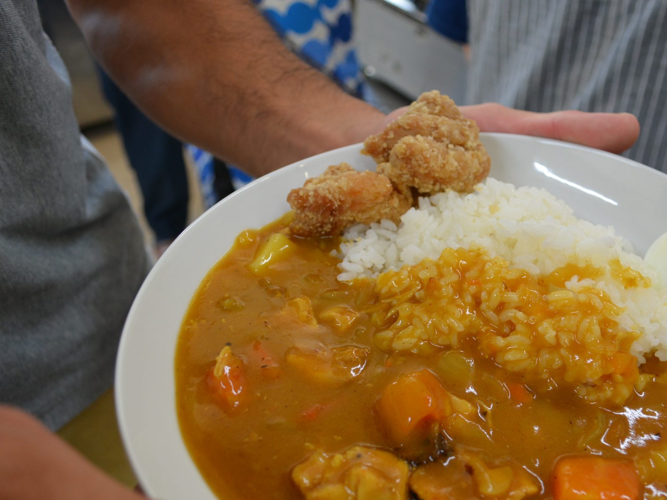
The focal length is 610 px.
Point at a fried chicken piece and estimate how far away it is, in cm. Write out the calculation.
Pixel: (343, 201)
Opposite edges: (293, 209), (408, 195)
Size in pixels = √((408 - 293)² + (209 - 195)²) = 116 px
Physical size ≈ 4.7 cm
Distance from the camera = focal length · physical size / size in pixels = 610 · 4.7 / 116 = 24.7 cm
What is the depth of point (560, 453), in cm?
18.8
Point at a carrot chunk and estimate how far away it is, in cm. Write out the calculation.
Pixel: (594, 486)
Opposite edges: (551, 487), (639, 485)
Size in pixels = √((639 - 551)² + (487 - 485)²) = 88 px
Physical size ≈ 2.5 cm
Distance from the camera = focal length · physical size / size in pixels = 610 · 2.5 / 88 = 17.3 cm
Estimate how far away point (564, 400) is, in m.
0.206
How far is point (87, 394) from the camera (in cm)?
24.8
